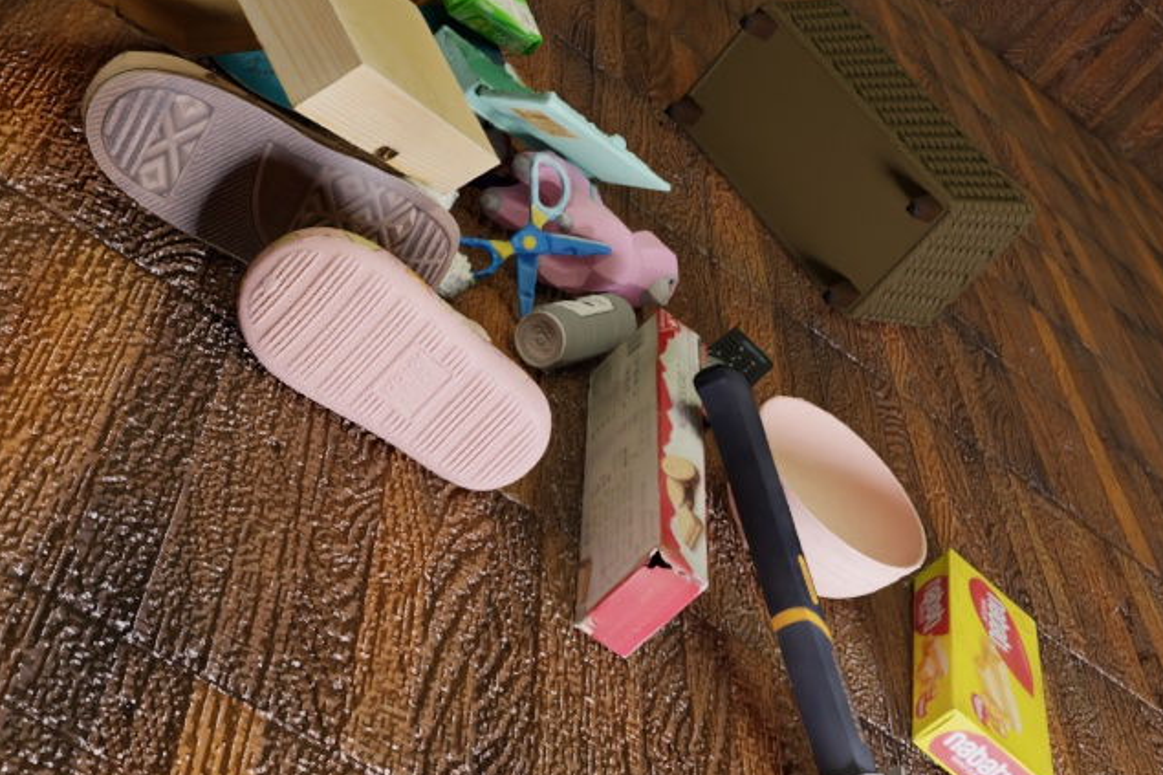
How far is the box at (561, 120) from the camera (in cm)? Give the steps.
Opposite edges: (434, 37), (668, 192)
Real size parallel to the image plane: about 21.0 cm
Size in the image = sqrt((668 - 434)^2 + (192 - 37)^2) = 281 px
Focal length: about 1680 px
Distance from the camera = focal length * real size / size in the image = 1680 * 21.0 / 281 = 125.6 cm
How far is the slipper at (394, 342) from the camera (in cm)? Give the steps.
Opposite edges: (249, 266), (548, 444)
Real size parallel to the image plane: about 19.8 cm
Size in the image = sqrt((548 - 249)^2 + (444 - 266)^2) = 348 px
Distance from the camera = focal length * real size / size in the image = 1680 * 19.8 / 348 = 95.6 cm
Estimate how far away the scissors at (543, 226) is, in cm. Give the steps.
Opposite edges: (460, 245), (566, 167)
Real size parallel to the image plane: about 9.1 cm
Size in the image = sqrt((566 - 460)^2 + (245 - 167)^2) = 132 px
Distance from the camera = focal length * real size / size in the image = 1680 * 9.1 / 132 = 115.8 cm
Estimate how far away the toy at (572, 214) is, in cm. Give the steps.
Opposite edges: (511, 166), (667, 304)
Real size parallel to the image plane: about 15.6 cm
Size in the image = sqrt((667 - 511)^2 + (304 - 166)^2) = 208 px
Distance from the camera = focal length * real size / size in the image = 1680 * 15.6 / 208 = 126.0 cm
